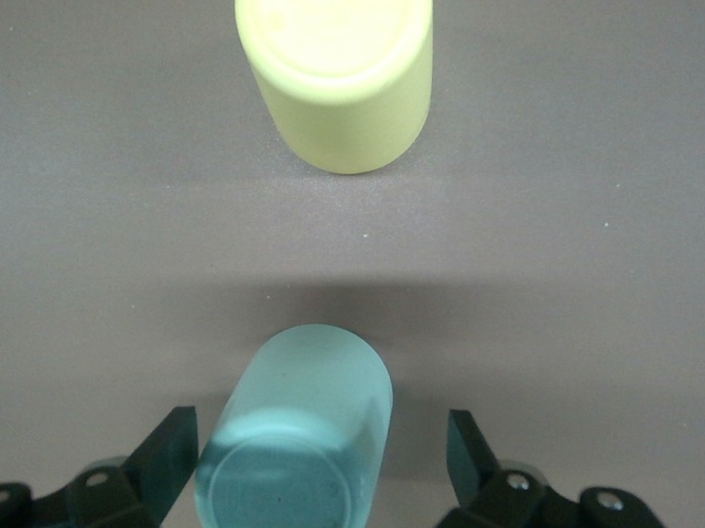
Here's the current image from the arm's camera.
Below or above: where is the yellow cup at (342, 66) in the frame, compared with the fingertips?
Above.
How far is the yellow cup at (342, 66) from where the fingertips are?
124 mm.
